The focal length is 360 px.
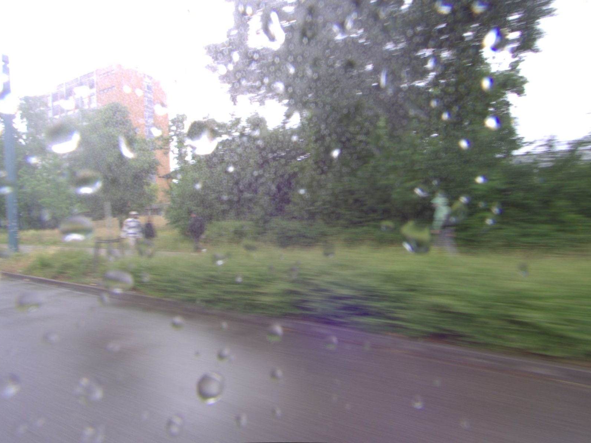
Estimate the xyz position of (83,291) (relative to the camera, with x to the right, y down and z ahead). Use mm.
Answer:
(-5137, 1635, 8597)

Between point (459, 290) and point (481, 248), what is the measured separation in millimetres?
6329

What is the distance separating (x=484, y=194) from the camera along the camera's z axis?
9.72 metres

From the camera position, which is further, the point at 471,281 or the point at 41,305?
the point at 41,305

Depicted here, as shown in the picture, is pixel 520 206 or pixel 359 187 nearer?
pixel 520 206

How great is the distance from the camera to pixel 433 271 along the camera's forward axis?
4.60 meters

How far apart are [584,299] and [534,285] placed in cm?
50

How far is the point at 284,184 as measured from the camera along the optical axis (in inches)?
1116

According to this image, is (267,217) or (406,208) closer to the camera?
(406,208)

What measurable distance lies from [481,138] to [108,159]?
1119 centimetres

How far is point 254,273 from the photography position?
19.7 feet

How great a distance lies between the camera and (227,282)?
240 inches

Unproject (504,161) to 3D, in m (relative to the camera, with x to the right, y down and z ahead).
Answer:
(5.69, -1.56, 10.07)

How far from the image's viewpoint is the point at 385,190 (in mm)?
12113

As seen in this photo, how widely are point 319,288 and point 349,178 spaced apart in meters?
8.10

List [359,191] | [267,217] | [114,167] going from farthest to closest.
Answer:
[267,217] → [359,191] → [114,167]

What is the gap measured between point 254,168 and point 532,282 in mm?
21206

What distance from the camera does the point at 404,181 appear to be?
10674 mm

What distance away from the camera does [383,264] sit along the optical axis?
17.1 ft

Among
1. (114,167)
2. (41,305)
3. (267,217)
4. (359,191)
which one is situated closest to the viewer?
(41,305)

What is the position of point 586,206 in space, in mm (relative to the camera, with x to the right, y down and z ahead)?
(7147, -363, 9140)

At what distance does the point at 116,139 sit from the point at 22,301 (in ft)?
14.3

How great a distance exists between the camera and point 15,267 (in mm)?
11709
